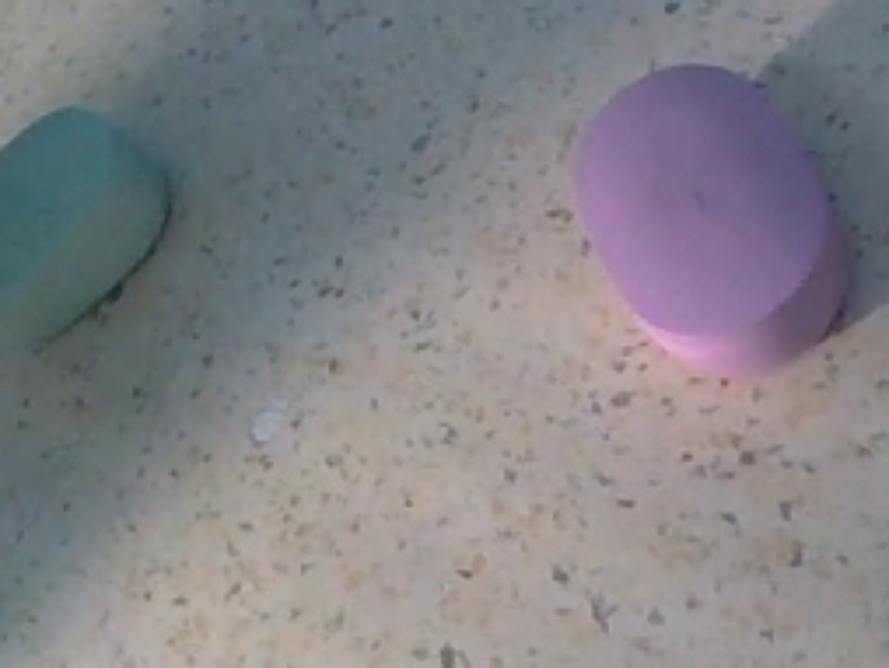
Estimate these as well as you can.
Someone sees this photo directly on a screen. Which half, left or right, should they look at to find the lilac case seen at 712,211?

right

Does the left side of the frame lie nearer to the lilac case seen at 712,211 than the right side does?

no

